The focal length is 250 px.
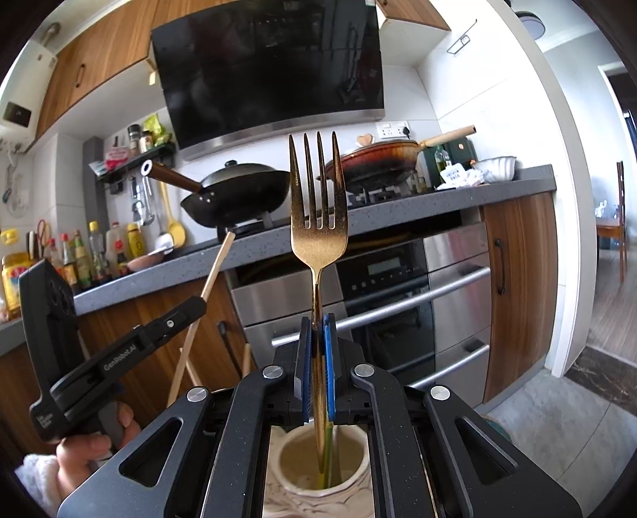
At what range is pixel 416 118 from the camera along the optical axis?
1.013m

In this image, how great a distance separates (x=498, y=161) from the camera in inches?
24.67

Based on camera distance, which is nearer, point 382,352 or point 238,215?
point 382,352

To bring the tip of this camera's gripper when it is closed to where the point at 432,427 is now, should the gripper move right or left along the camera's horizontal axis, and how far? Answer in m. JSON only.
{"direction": "right", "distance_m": 0.035}

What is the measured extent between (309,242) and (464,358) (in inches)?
22.59

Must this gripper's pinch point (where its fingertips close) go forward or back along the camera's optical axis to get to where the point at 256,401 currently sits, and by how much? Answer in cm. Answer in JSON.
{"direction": "back", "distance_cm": 6.4}

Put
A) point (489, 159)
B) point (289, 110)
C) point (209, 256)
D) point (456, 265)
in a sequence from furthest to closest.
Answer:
point (289, 110)
point (489, 159)
point (456, 265)
point (209, 256)

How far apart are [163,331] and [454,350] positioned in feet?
2.047

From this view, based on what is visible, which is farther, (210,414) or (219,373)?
(219,373)

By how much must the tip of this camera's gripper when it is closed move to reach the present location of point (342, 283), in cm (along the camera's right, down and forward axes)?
(4.3, 0.3, 33.4)

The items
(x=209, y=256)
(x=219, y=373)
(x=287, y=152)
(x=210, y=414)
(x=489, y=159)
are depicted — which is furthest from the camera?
(x=287, y=152)

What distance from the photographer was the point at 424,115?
101.6 cm

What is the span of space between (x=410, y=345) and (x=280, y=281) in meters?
0.325

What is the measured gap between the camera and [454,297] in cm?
50.7

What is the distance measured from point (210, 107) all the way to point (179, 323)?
925 mm

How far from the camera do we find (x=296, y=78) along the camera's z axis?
2.493ft

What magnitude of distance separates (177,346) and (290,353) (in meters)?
0.459

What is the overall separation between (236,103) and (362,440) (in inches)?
40.87

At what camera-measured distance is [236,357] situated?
17.42 inches

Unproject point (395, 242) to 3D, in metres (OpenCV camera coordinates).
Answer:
(0.158, -0.043, 0.490)

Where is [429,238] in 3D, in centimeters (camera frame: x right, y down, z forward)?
(23.5, -5.2, 48.0)

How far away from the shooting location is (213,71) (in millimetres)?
645

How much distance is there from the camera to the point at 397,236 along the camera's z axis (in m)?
0.517

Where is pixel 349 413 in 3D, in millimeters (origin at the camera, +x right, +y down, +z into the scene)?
(10, 47, 66)

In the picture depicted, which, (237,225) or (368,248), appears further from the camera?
(237,225)

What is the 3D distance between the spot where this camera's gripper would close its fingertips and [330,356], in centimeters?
3.9

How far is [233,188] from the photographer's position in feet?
1.890
